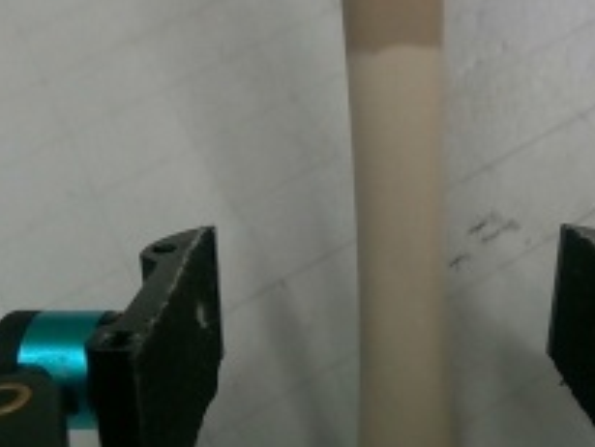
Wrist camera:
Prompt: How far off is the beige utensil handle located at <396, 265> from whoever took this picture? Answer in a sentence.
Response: The beige utensil handle located at <396, 265> lies at roughly 107 millimeters from the camera.

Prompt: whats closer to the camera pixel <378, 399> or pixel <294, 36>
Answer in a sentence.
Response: Between pixel <378, 399> and pixel <294, 36>, the one closer to the camera is pixel <378, 399>.

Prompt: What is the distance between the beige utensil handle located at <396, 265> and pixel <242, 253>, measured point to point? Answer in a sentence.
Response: A string stretched from the beige utensil handle located at <396, 265> to pixel <242, 253> would measure 32 millimeters.

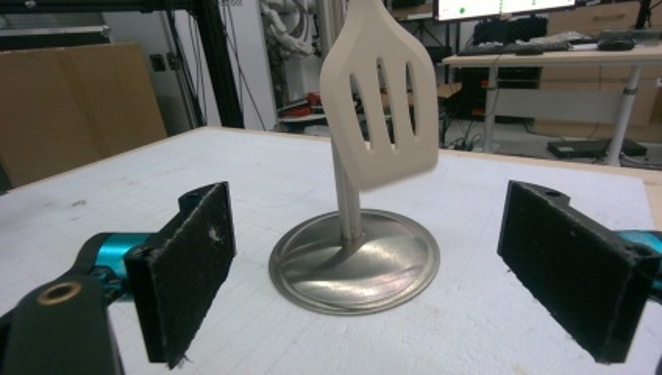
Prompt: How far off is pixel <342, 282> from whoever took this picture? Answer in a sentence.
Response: Pixel <342, 282> lies at roughly 256 millimeters from the camera.

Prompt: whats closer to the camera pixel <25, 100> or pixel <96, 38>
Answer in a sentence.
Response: Between pixel <25, 100> and pixel <96, 38>, the one closer to the camera is pixel <25, 100>.

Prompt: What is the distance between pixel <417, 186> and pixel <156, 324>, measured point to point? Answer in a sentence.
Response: A string stretched from pixel <417, 186> to pixel <156, 324> would measure 366 millimeters.

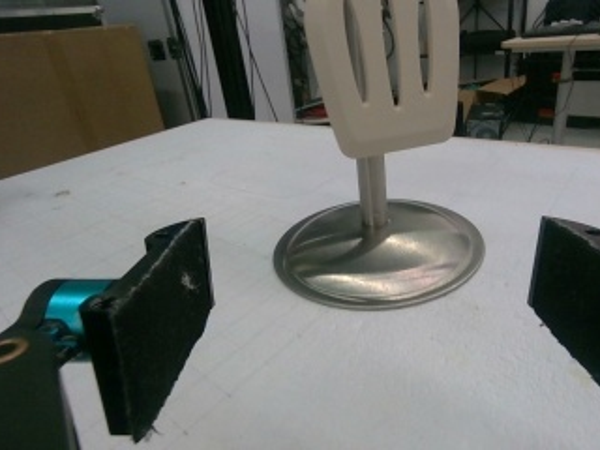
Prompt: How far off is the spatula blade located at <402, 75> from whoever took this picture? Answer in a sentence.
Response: The spatula blade located at <402, 75> lies at roughly 221 millimeters from the camera.

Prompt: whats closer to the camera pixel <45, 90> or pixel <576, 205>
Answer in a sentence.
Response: Between pixel <45, 90> and pixel <576, 205>, the one closer to the camera is pixel <576, 205>.

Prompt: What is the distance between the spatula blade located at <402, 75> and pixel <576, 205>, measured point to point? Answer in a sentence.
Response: A string stretched from the spatula blade located at <402, 75> to pixel <576, 205> would measure 185 millimeters.

